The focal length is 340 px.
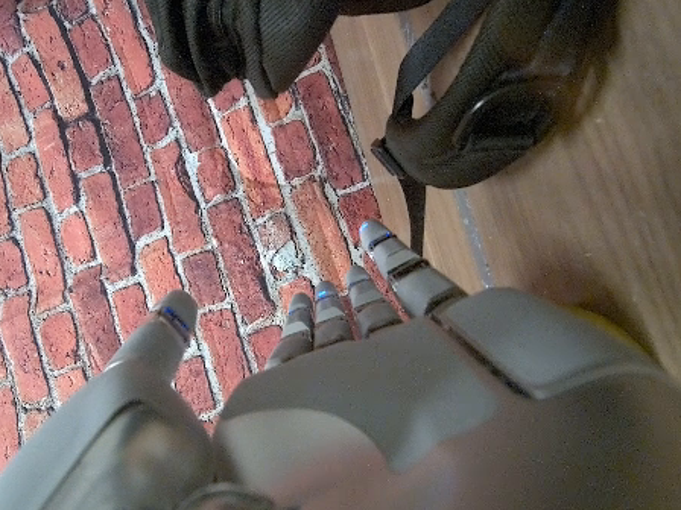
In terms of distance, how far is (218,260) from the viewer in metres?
0.54

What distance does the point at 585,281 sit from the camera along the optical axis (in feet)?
0.58

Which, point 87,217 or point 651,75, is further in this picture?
point 87,217

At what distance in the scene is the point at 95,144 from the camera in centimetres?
54.5

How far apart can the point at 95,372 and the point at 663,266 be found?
0.66 m

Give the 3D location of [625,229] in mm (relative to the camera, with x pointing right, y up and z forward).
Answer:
(105, 8, 150)

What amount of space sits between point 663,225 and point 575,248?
42 mm

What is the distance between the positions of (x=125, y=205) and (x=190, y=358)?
27.3 centimetres

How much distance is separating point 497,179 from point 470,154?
71 millimetres

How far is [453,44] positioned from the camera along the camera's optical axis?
21.0cm

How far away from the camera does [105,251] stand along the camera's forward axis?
20.79 inches

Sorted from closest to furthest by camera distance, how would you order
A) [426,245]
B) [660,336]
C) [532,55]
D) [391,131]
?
[532,55] < [660,336] < [391,131] < [426,245]

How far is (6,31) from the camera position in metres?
0.53

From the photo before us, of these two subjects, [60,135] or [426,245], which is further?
[60,135]

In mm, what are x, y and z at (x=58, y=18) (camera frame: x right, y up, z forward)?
(-507, 393, 535)

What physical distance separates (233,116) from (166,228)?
0.690ft

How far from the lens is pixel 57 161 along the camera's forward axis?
1.771 ft

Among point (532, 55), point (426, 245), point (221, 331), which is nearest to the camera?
point (532, 55)

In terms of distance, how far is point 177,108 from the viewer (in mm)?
554

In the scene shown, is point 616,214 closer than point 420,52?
Yes

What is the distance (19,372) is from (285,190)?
0.54 metres

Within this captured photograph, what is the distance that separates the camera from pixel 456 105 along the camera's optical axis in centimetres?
14.1

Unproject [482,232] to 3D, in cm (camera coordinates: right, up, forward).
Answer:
(9.5, 1.4, 25.6)
